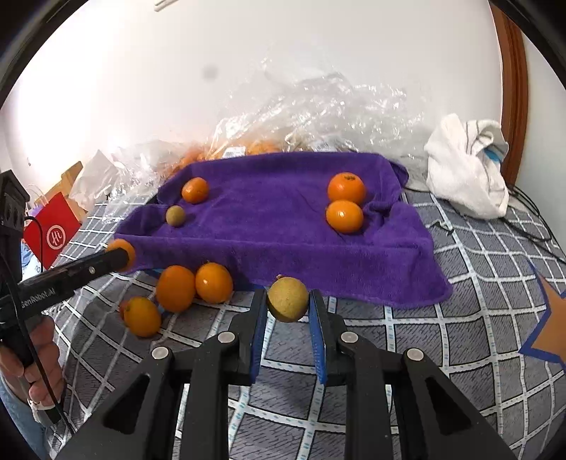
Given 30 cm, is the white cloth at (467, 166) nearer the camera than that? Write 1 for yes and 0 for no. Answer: 1
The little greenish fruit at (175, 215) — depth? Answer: 25.1 cm
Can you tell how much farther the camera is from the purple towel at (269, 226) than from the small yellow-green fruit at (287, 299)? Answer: 12.5 cm
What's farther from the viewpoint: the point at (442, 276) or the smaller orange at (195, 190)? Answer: the smaller orange at (195, 190)
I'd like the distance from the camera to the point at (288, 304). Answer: 10.8 cm
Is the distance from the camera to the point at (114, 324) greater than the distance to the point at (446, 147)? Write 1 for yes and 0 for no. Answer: 0
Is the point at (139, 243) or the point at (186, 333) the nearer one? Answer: the point at (186, 333)
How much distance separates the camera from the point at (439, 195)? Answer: 22.3 cm
